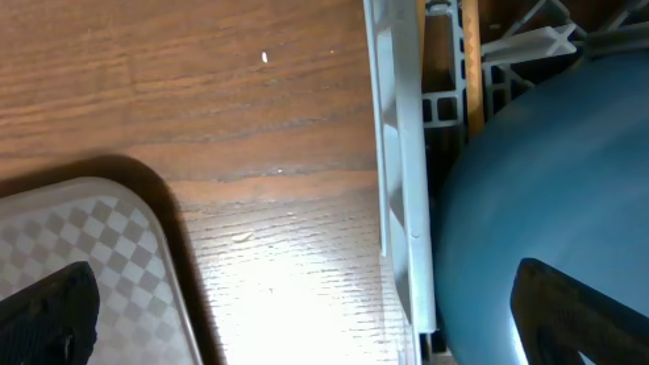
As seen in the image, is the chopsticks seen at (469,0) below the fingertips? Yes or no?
No
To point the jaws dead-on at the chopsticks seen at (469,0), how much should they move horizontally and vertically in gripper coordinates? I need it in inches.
3.4 to the right and 1.8 up
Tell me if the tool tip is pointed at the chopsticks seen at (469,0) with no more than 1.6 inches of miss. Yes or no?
No
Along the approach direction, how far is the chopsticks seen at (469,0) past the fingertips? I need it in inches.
6.1
